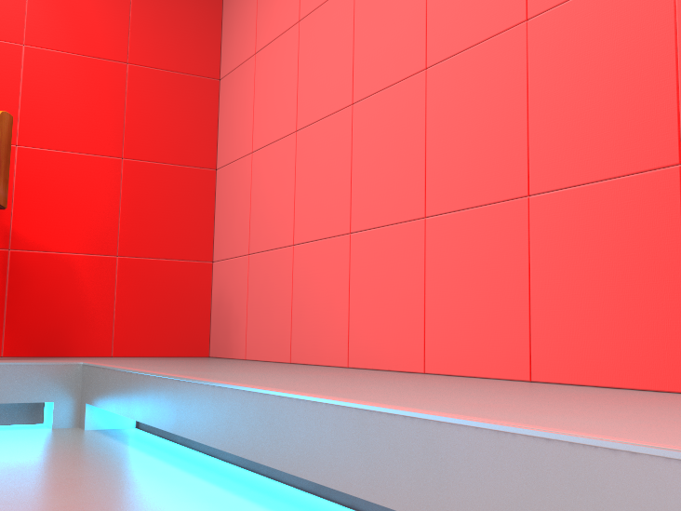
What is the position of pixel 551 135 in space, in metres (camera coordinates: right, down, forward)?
(0.56, -0.32, 2.16)

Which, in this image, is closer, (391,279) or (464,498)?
(464,498)

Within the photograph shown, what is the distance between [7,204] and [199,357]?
1186mm

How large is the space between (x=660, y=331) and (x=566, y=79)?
2.34ft

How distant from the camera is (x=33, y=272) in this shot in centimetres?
399

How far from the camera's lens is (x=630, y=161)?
1.92 m

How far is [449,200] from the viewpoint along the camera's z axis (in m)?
2.55

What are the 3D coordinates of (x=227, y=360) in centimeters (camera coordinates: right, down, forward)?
(-52, 48, 383)

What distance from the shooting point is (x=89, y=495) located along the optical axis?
1893 mm

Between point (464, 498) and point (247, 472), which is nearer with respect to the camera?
point (464, 498)

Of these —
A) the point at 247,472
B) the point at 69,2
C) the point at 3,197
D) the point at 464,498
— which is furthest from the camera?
the point at 69,2

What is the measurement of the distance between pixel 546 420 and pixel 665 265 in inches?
32.7

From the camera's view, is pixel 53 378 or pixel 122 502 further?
pixel 53 378

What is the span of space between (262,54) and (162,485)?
249cm

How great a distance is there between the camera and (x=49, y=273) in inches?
158

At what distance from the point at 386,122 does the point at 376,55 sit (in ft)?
0.92

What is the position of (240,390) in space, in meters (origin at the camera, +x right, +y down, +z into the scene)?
(-0.22, 0.30, 1.84)

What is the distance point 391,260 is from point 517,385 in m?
0.92

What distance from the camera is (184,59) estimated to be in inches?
174

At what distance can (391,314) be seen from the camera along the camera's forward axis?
2.81 meters

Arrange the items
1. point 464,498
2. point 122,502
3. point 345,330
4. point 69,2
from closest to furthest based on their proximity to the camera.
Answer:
point 464,498, point 122,502, point 345,330, point 69,2

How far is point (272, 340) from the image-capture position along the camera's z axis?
3674mm

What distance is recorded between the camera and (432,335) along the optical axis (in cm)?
259
